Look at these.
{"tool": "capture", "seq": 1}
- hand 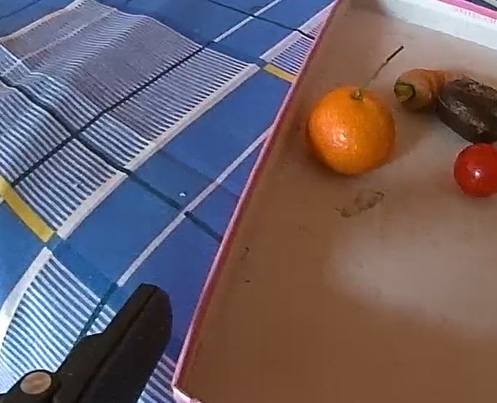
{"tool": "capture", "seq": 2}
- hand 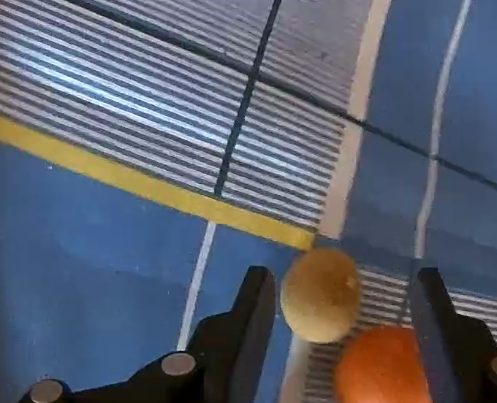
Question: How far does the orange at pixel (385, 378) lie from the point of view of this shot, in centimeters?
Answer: 11.5 centimetres

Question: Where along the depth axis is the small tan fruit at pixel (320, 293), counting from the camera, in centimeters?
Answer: 12.4 centimetres

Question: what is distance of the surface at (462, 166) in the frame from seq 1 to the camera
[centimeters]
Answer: 18.4 centimetres

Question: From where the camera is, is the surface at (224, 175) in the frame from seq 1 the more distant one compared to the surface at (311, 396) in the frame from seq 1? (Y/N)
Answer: Y

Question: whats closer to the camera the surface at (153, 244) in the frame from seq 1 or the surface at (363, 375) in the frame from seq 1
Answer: the surface at (363, 375) in the frame from seq 1

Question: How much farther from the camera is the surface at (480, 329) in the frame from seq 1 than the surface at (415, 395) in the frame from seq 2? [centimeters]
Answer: 3.8 centimetres

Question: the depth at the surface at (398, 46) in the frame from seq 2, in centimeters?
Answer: 16.1 centimetres

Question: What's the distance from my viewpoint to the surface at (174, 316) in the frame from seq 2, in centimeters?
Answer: 12.9 centimetres

